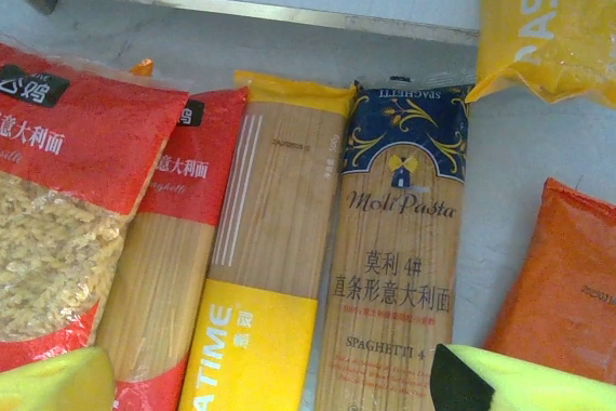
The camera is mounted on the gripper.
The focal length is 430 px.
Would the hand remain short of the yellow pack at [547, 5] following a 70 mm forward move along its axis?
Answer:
Yes
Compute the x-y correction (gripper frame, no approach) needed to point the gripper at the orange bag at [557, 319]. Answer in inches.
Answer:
Right: 6.3 in, then down: 3.4 in
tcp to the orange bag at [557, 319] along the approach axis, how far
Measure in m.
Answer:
0.115 m
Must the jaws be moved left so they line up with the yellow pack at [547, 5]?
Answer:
No
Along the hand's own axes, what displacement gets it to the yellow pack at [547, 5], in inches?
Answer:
Right: 5.3 in, then up: 2.8 in, then forward: 6.3 in
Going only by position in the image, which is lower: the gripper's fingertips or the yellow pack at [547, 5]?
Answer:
The gripper's fingertips
